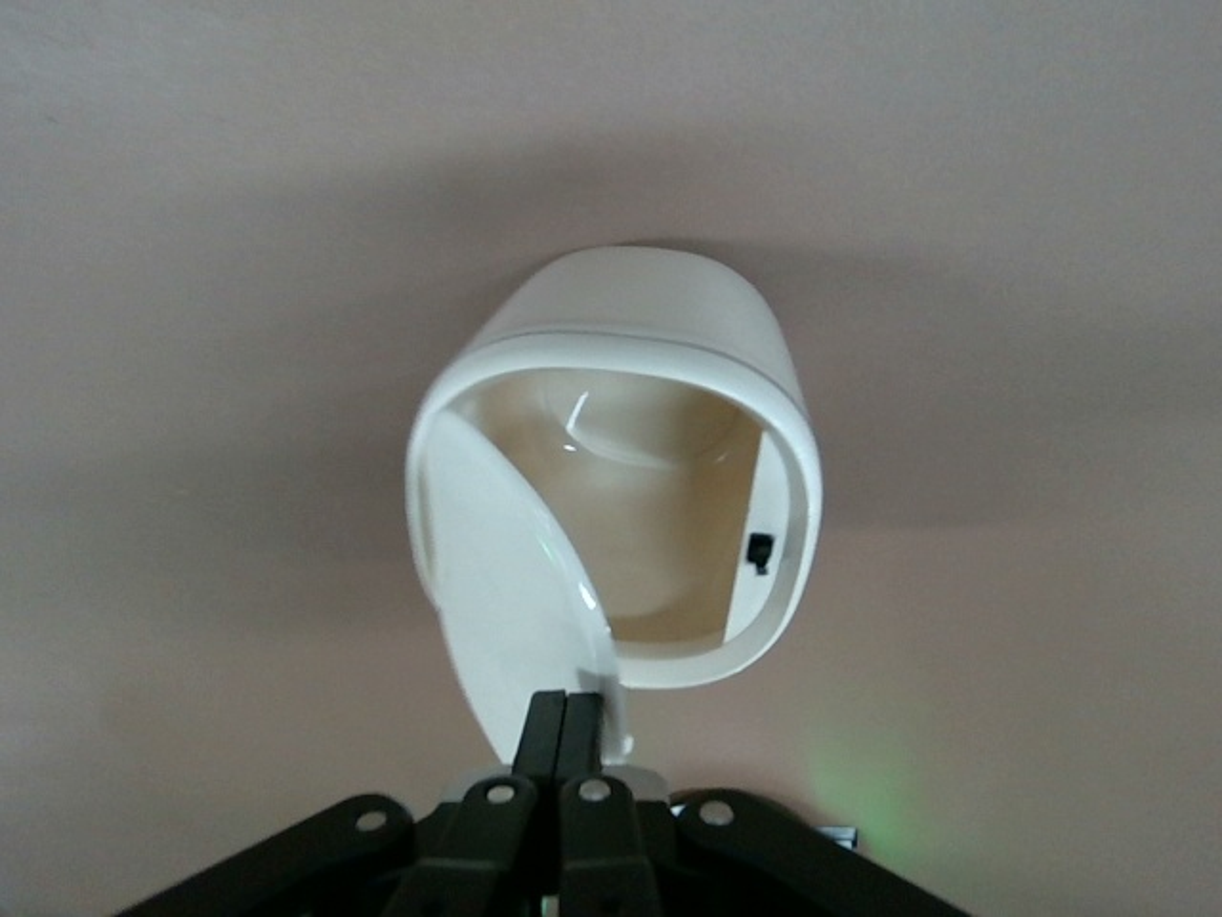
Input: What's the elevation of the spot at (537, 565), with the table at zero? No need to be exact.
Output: 182 millimetres
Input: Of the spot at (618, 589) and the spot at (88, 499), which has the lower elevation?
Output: the spot at (88, 499)
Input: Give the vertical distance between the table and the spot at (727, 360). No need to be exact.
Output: 129 millimetres
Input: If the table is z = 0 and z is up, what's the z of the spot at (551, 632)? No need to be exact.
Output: 191 millimetres
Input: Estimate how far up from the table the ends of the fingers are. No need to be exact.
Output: 218 millimetres
